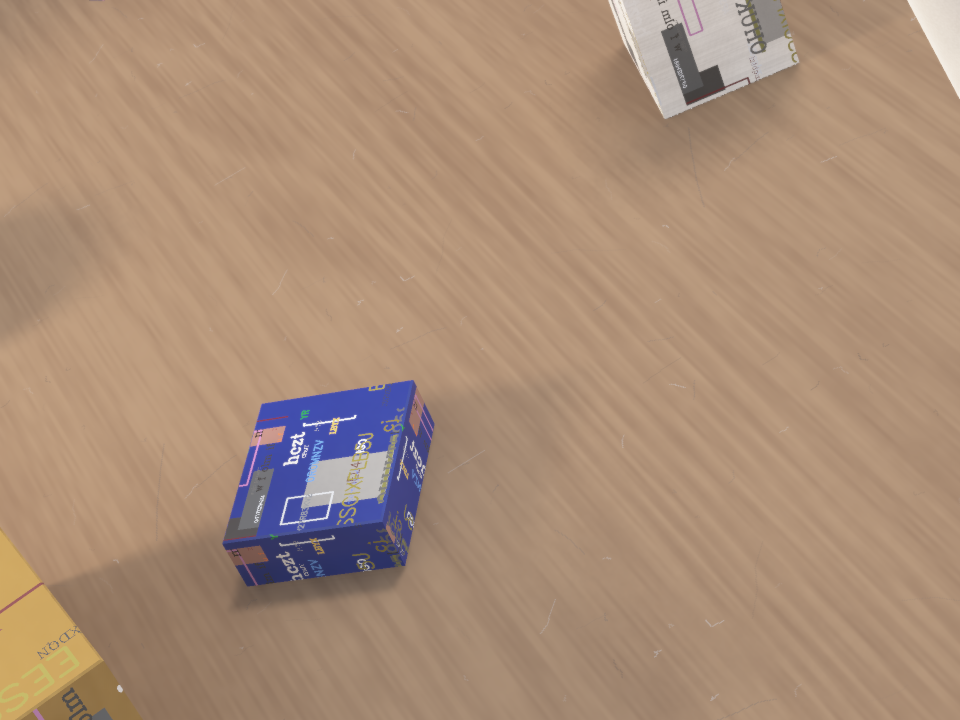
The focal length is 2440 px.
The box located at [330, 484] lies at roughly 0.973 metres from the camera.
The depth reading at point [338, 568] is 0.971 metres.
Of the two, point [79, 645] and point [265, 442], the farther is point [265, 442].
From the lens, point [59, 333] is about 1.161 metres away.
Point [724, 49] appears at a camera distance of 1.108 metres.
